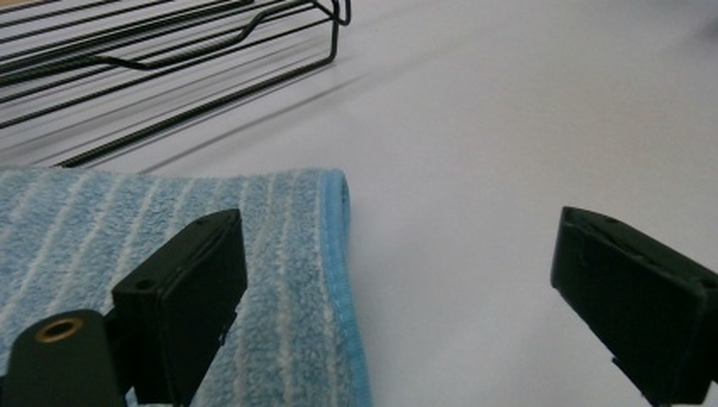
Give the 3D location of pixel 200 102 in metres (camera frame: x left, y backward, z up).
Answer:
(0.098, -0.225, 0.062)

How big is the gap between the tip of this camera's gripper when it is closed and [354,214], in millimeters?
70

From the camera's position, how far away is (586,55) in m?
0.293

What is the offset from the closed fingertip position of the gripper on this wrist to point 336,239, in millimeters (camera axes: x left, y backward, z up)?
(19, -36, -7)

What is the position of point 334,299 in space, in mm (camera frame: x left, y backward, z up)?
(9, -135, -35)

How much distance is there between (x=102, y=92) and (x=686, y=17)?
49.6 cm

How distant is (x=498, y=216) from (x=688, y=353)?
0.428 ft

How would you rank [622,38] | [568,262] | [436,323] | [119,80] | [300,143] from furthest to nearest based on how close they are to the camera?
[622,38]
[119,80]
[300,143]
[436,323]
[568,262]

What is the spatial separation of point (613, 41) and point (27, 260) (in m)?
0.422

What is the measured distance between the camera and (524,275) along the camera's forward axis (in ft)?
0.553

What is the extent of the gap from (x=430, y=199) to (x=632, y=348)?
0.126 m

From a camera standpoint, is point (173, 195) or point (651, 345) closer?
point (651, 345)

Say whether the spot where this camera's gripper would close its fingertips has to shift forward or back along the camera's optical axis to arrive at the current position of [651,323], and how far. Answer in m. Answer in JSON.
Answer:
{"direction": "back", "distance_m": 0.047}

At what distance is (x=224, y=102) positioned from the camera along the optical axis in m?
0.226

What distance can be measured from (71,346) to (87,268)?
12.0 centimetres

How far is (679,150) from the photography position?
230 mm

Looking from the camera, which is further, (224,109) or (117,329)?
(224,109)

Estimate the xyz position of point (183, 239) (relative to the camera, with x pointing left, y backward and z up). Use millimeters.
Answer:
(38, -79, -8)

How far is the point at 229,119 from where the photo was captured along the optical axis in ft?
0.715

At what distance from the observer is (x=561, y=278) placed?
0.089 m

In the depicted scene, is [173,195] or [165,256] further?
[173,195]

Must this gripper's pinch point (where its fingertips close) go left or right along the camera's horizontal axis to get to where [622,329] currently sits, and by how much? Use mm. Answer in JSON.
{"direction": "right", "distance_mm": 43}

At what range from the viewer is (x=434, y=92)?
248 millimetres

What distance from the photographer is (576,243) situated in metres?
0.082

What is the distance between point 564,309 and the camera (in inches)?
6.29

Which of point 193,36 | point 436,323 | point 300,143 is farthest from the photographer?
point 193,36

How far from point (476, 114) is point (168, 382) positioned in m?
0.223
